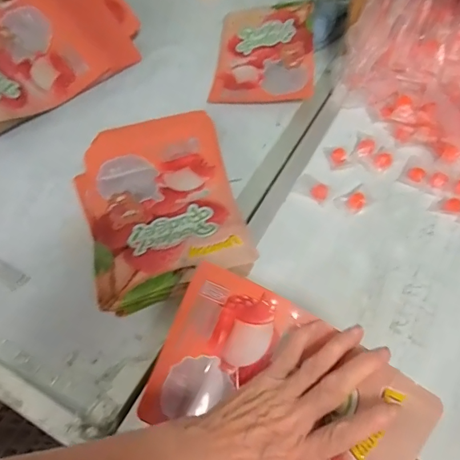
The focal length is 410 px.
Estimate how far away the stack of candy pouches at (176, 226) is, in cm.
50.1
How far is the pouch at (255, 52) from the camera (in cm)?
65.4
